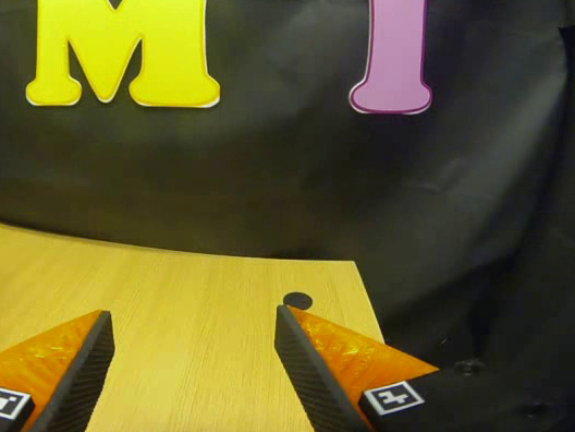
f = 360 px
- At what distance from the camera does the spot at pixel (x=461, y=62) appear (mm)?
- roughly 496 mm
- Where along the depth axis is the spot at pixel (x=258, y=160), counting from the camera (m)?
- roughly 0.557 m
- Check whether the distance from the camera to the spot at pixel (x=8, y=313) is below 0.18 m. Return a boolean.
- false
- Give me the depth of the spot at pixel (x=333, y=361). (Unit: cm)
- roughly 11.5 cm
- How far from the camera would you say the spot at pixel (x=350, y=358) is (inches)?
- roughly 4.6 in
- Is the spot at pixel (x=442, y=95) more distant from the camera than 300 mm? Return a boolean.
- true
